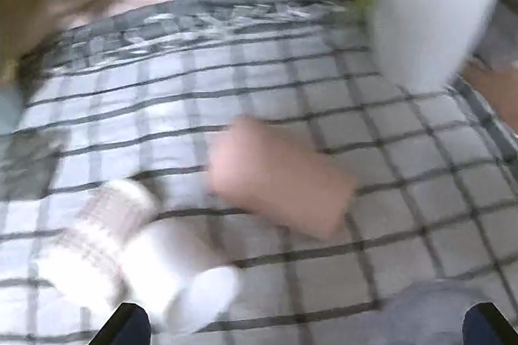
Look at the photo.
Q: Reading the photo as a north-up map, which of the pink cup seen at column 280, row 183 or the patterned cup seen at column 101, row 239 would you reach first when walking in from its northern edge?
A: the pink cup
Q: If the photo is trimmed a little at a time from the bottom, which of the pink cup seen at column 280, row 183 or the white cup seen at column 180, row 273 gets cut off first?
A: the white cup
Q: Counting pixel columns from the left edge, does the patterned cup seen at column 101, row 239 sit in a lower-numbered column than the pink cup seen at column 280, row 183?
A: yes
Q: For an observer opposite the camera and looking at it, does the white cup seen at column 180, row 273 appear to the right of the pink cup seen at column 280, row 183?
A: yes
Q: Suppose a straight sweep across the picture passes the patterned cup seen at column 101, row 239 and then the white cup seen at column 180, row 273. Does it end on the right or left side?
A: right
